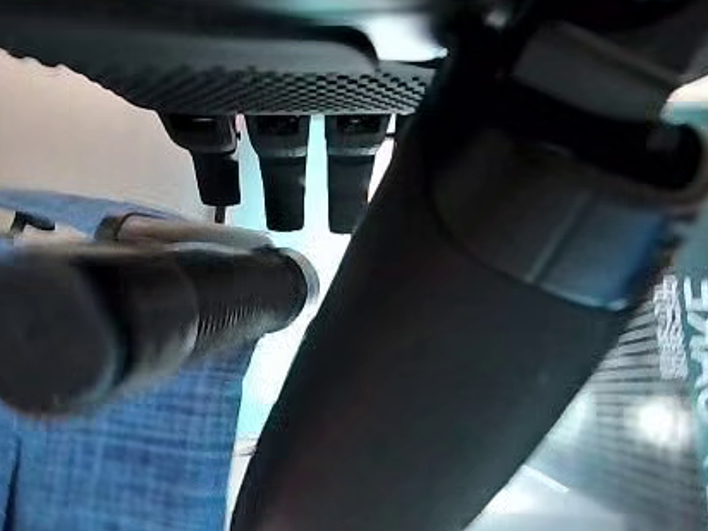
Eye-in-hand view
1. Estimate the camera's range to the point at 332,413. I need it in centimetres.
Maybe 6.9 centimetres.
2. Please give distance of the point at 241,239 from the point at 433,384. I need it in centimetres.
8.4 centimetres or so.
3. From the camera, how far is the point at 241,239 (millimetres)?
It's roughly 136 millimetres from the lens.
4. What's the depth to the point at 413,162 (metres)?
Depth: 0.061 metres.
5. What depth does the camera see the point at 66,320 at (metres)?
Around 0.053 metres.
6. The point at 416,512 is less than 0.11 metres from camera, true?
yes
